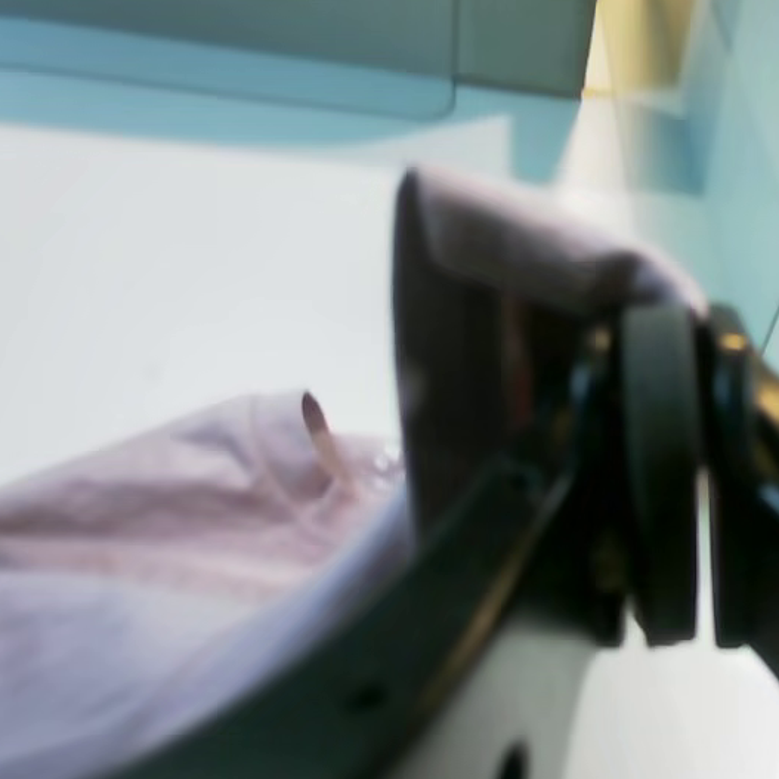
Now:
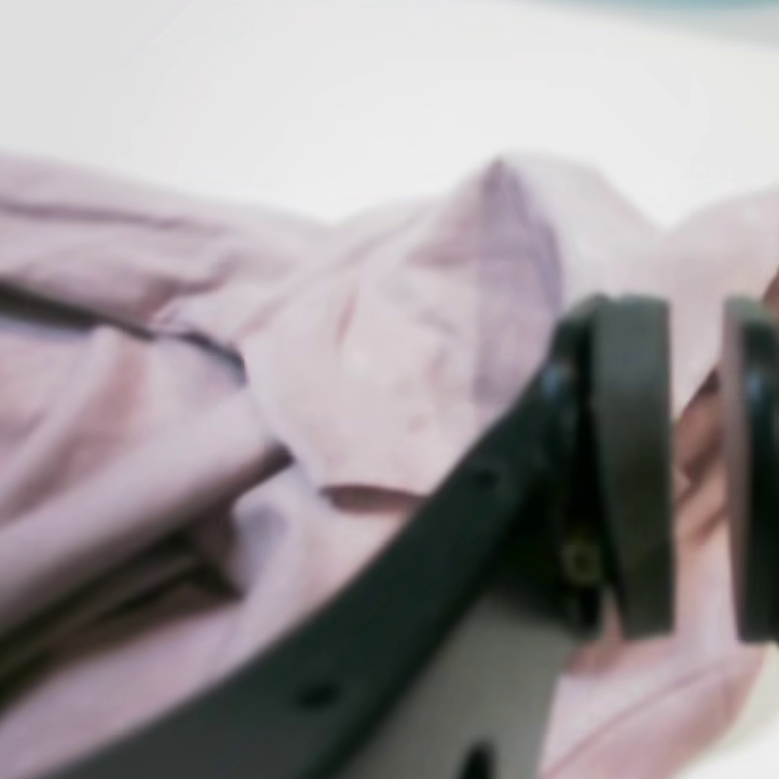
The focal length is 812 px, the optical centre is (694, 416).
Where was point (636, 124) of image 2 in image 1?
[281, 229]
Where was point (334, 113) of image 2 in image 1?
[53, 237]
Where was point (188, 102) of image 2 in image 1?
out of view
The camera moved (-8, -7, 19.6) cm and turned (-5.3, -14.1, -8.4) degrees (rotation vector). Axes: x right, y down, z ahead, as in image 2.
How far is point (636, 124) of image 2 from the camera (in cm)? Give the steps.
Match in image 1: (281, 229)
Lens distortion: small
With the camera's turn undone = (281, 229) rotated by (5.3, 14.1, 8.4) degrees = (535, 126)
Disparity in x = 535 - 636 = -101 px
Pixels from centre = 535 - 694 = -159 px
Depth = (focal length · move right - pixels from centre · move ahead) / disparity = (812 · (-8) - (-159) · 19.6) / (-101) = (-6496 - (-3116.4)) / (-101) = -3379.6 / (-101) = 33.5 cm
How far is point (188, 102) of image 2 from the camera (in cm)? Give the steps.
Match in image 1: out of view, so can't triangulate
Depth by eye ≈ 29.1 cm
